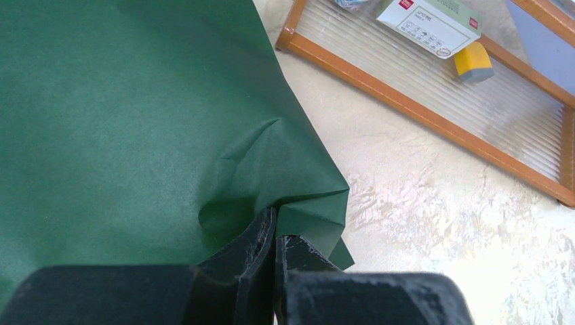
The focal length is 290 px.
Who's closer to the camera, pixel 517,40 or pixel 91,15?
=> pixel 91,15
Give me the depth of pixel 244,90. Report lengths in cm. Leave out the unit.
=> 17.7
Depth check: which is nearer the camera, pixel 488,128 or pixel 68,206?
=> pixel 68,206
What's the camera depth reading for pixel 557,112? Report lengths in cm. Leave out the unit.
=> 47.8
Please determine how far apart pixel 68,206 and pixel 91,15 are. Report lengths in cm. Leave out the unit.
=> 11.6
What is the depth value of pixel 541,81? Report lengths in cm. Leave out the unit.
=> 46.3
